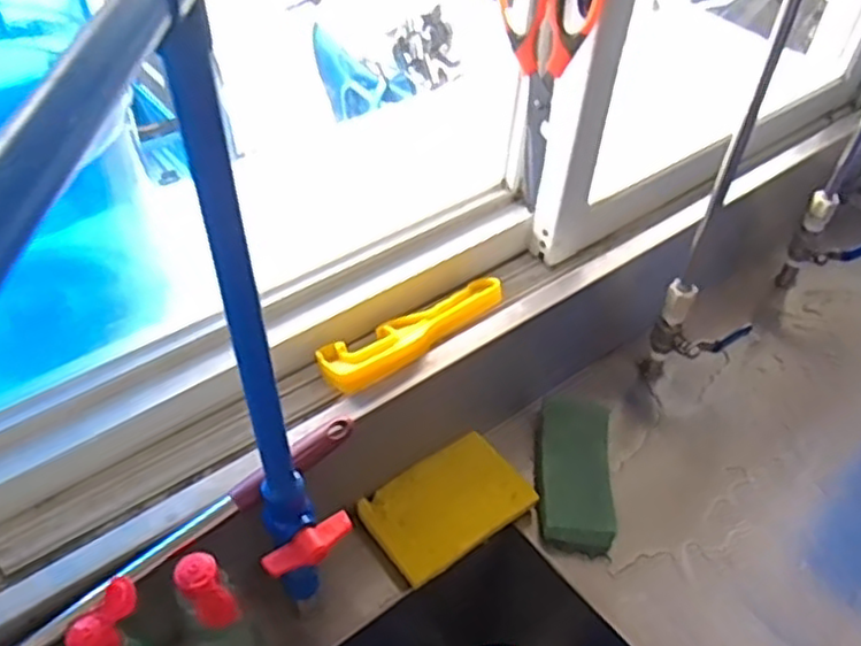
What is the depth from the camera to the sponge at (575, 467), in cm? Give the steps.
Edges: (568, 397), (579, 555)
Real span across the view ≈ 15.5 cm
Span in the image = √((579 - 568)² + (555 - 397)²) = 158 px
Focal length ≈ 770 px
Distance from the camera = focal length × real span / span in the image = 770 × 15.5 / 158 = 75.5 cm
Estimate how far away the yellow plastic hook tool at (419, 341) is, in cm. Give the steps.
Edges: (321, 374), (504, 294)
Real span across the view ≈ 18.1 cm
Span in the image = √((504 - 321)² + (374 - 294)²) = 200 px
Distance from the camera = focal length × real span / span in the image = 770 × 18.1 / 200 = 69.7 cm
